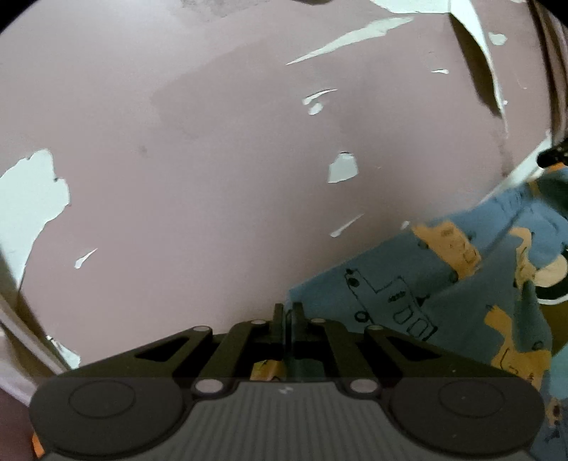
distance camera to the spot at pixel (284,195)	20.4 cm
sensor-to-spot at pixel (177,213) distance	18.4 cm
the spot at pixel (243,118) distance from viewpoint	17.0 cm
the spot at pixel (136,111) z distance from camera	14.3 cm
